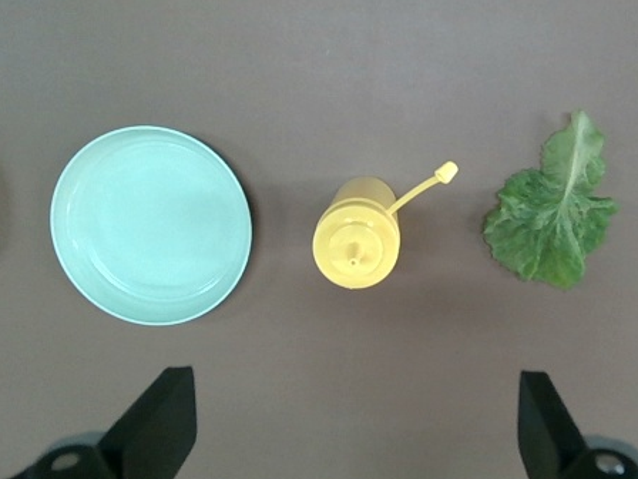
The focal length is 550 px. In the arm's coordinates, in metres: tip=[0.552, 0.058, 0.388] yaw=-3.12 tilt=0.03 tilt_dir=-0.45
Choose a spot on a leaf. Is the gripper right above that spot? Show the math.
Leaf: pixel (554, 211)
Going straight down, the gripper lands at: (388, 233)
Error right in the image ~ 0.156 m
Error up in the image ~ -0.008 m (measured in the arm's xy plane; from this camera angle, the point appears above the landing spot)
Image right, in the arm's axes = (cos(yaw), sin(yaw)) = (cos(-3.12), sin(-3.12)) = (-1.000, -0.022)
Image up, in the arm's axes = (-sin(yaw), cos(yaw)) = (0.022, -1.000)
Move = error right * image right + error up * image up = 0.156 * (-1.000, -0.022) + (-0.008) * (0.022, -1.000) = (-0.156, 0.005) m
Goal = tip + move = (0.552, 0.058) + (-0.156, 0.005) = (0.396, 0.063) m
Length of the move = sqrt((-0.156)**2 + 0.005**2) = 0.156 m
Lined up (within 0.02 m)? 0.156 >= 0.02, so no
